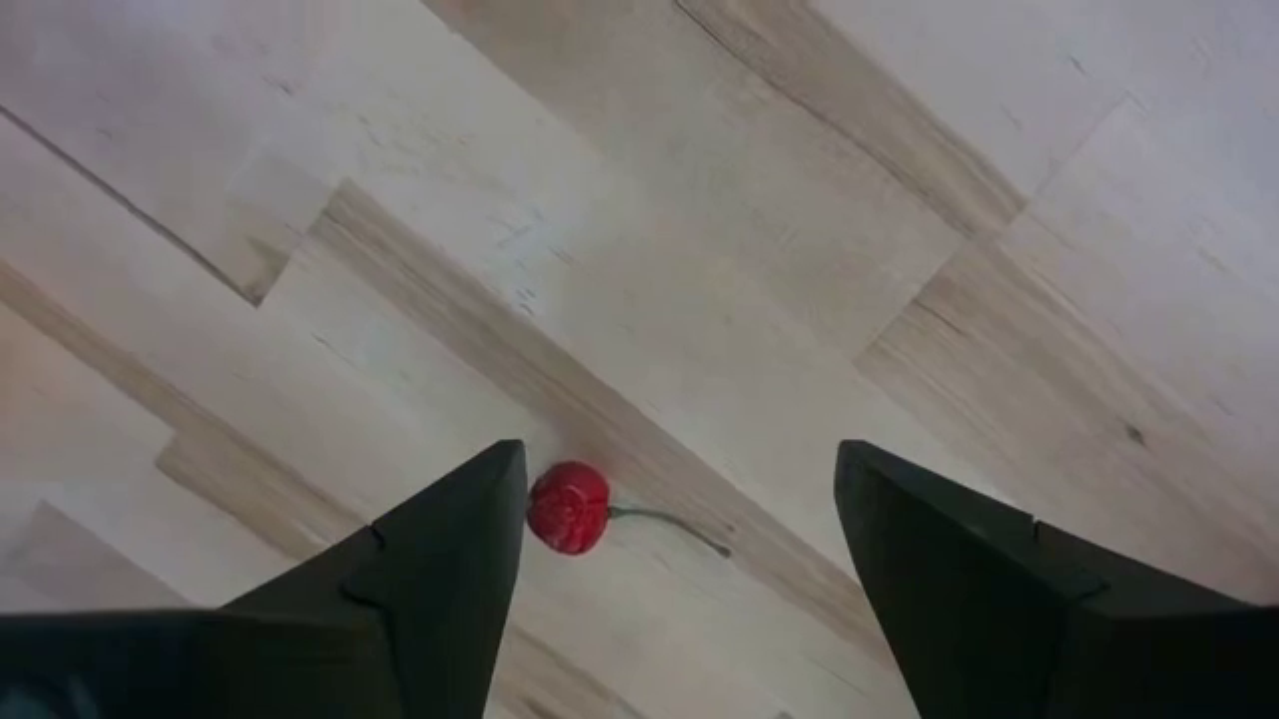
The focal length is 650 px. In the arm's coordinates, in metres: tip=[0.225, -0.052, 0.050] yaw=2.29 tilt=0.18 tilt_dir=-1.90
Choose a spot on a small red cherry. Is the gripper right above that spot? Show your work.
Small red cherry: at (570, 508)
Going straight down, the gripper lands at: (700, 381)
Offset right in the image ≈ -0.031 m
Offset up in the image ≈ -0.029 m
Image right, in the arm's axes = (cos(yaw), sin(yaw)) = (cos(2.29), sin(2.29)) = (-0.659, 0.752)
Image up, in the arm's axes = (-sin(yaw), cos(yaw)) = (-0.752, -0.659)
Move = offset right * image right + offset up * image up = -0.031 * (-0.659, 0.752) + (-0.029) * (-0.752, -0.659) = (0.042, -0.004) m
Target = tip + move = (0.225, -0.052) + (0.042, -0.004) = (0.267, -0.056) m
Distance to move = sqrt(0.042^2 + (-0.004)^2) = 0.042 m
Lined up (within 0.02 m)? 0.042 >= 0.02, so no
